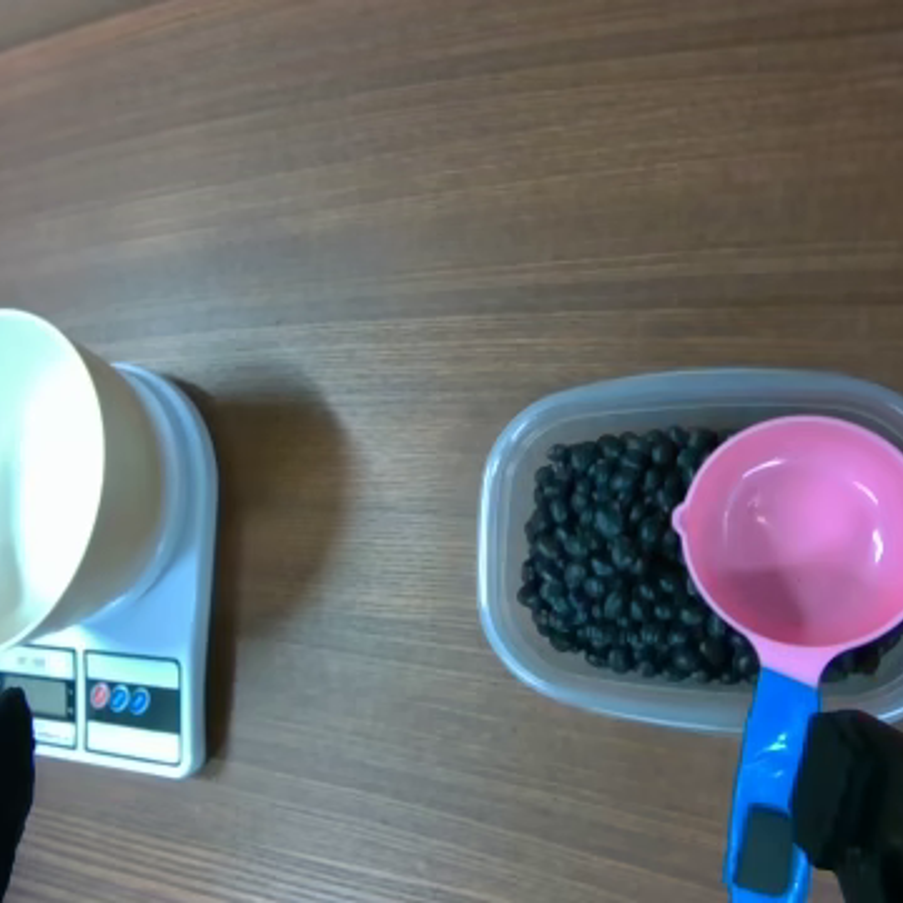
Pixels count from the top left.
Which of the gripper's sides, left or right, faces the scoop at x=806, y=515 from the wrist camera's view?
Right

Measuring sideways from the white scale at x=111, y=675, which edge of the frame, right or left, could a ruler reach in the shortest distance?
Left

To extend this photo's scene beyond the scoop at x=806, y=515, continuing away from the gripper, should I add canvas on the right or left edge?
Right

